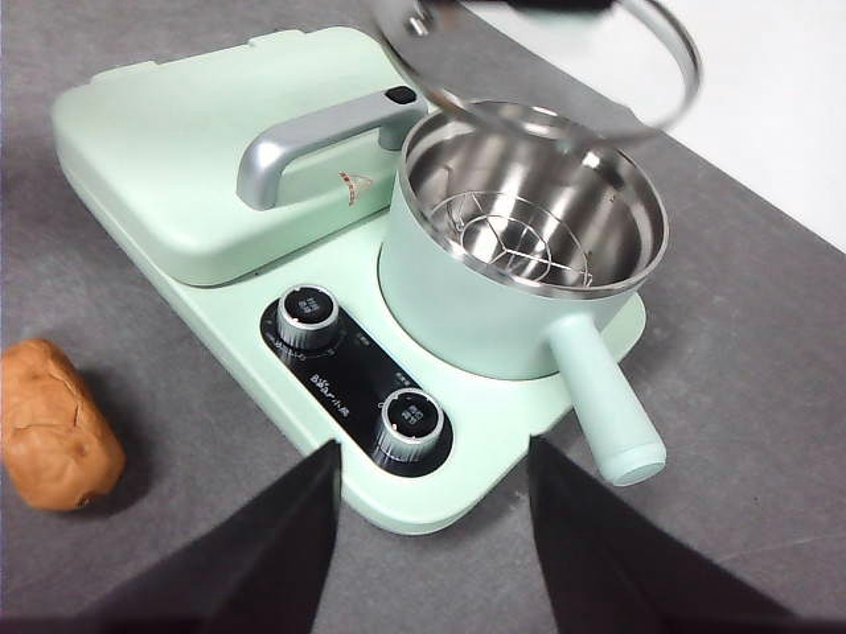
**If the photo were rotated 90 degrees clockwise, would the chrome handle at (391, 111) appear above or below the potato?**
below

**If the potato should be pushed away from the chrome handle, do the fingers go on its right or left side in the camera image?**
right

